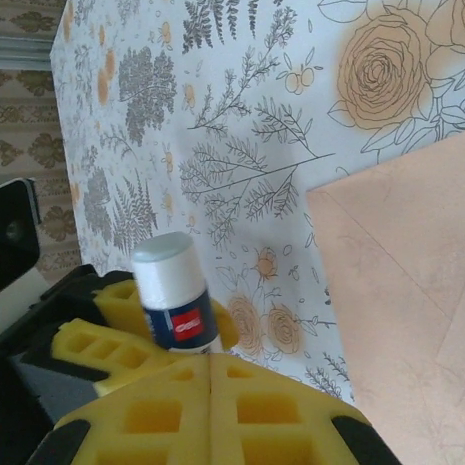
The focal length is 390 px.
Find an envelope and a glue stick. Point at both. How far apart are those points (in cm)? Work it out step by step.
Envelope: at (418, 234), depth ≈ 14.3 cm
Glue stick: at (172, 284), depth ≈ 13.0 cm
Difference across the image ≈ 9.1 cm
Depth difference = 14.3 - 13.0 = 1.3 cm
Straight-line distance = sqrt(difference across the image^2 + depth difference^2) = sqrt(9.1^2 + 1.3^2) = 9.2 cm
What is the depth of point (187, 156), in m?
0.293
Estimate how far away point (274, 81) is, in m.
0.200
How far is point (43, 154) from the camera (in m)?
0.748
